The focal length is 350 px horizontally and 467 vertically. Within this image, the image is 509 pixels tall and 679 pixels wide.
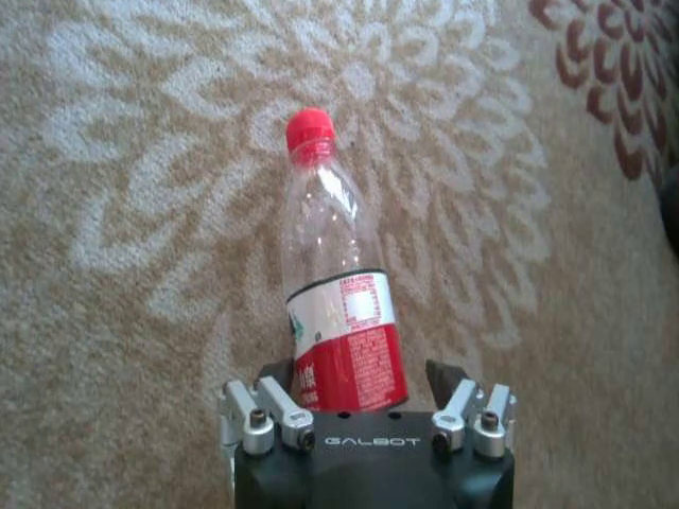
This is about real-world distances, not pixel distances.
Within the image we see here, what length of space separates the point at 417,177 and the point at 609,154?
0.283 metres

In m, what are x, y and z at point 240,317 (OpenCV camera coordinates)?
(-0.066, 0.027, 0.216)

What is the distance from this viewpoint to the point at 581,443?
29.9 cm

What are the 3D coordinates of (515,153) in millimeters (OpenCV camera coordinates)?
(171, -81, 348)

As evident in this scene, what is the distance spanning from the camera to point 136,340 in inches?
7.58

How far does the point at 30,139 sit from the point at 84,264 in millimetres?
63

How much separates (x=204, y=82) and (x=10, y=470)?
0.640ft

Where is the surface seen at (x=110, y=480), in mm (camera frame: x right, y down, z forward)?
(-120, 85, 175)

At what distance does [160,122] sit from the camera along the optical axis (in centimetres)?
22.4

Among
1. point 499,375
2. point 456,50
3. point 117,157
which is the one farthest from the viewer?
point 456,50

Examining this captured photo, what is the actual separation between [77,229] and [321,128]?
0.147m

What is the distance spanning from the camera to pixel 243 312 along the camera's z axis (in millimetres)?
217

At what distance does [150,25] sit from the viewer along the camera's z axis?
0.237m

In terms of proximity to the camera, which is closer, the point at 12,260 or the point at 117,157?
the point at 12,260

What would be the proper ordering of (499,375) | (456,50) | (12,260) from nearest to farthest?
(12,260) < (499,375) < (456,50)

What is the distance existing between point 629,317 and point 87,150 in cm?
48.7

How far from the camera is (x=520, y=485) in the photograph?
0.266m

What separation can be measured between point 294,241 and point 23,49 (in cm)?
18.3

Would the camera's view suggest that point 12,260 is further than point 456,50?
No

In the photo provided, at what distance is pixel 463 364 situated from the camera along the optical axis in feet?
0.886

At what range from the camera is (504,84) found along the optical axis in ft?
1.203

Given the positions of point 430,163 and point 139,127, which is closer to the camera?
point 139,127

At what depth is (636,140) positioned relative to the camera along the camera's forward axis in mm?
440
